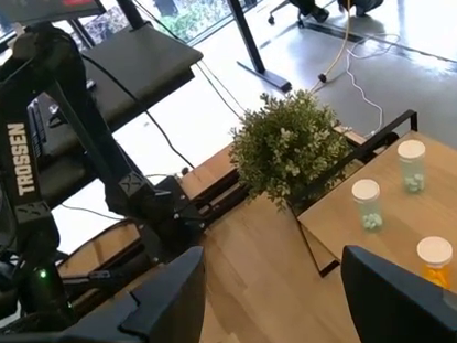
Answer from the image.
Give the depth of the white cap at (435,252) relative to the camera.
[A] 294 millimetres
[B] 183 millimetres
[A]
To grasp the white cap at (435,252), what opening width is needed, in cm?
2.7 centimetres
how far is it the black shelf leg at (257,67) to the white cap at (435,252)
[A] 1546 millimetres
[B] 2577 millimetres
[B]
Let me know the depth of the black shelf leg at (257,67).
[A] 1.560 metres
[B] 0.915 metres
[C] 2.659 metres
[C]
